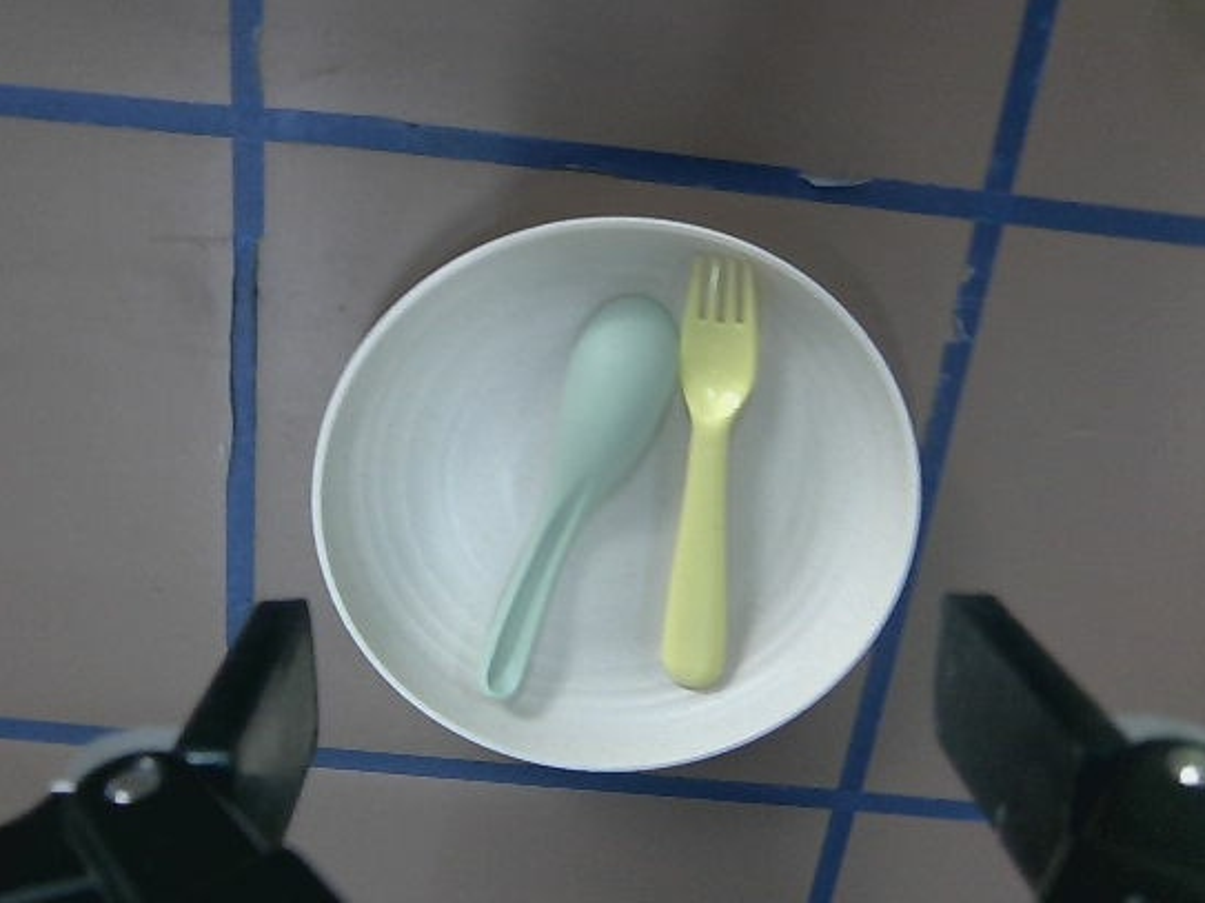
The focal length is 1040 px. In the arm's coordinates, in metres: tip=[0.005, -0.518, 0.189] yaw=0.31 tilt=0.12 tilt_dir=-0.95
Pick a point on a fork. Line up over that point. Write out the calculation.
Fork: at (715, 349)
Where the gripper would land: (574, 304)
Error right in the image: about 0.045 m
Error up in the image: about -0.014 m
Image right, in the arm's axes = (cos(yaw), sin(yaw)) = (cos(0.31), sin(0.31)) = (0.952, 0.305)
Image up, in the arm's axes = (-sin(yaw), cos(yaw)) = (-0.305, 0.952)
Move = error right * image right + error up * image up = 0.045 * (0.952, 0.305) + (-0.014) * (-0.305, 0.952) = (0.047, 0.000) m
Target = tip + move = (0.005, -0.518) + (0.047, 0.000) = (0.052, -0.518) m
Length of the move = sqrt(0.047^2 + 0.000^2) = 0.047 m
Lined up to begin with (within 0.02 m)? 0.047 >= 0.02, so no
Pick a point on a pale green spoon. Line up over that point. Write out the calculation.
Pale green spoon: at (622, 376)
Where the gripper would land: (574, 304)
Error right in the image: about 0.014 m
Error up in the image: about -0.020 m
Image right, in the arm's axes = (cos(yaw), sin(yaw)) = (cos(0.31), sin(0.31)) = (0.952, 0.305)
Image up, in the arm's axes = (-sin(yaw), cos(yaw)) = (-0.305, 0.952)
Move = error right * image right + error up * image up = 0.014 * (0.952, 0.305) + (-0.020) * (-0.305, 0.952) = (0.019, -0.015) m
Target = tip + move = (0.005, -0.518) + (0.019, -0.015) = (0.024, -0.533) m
Length of the move = sqrt(0.019^2 + (-0.015)^2) = 0.024 m
Lined up to begin with (within 0.02 m)? 0.024 >= 0.02, so no
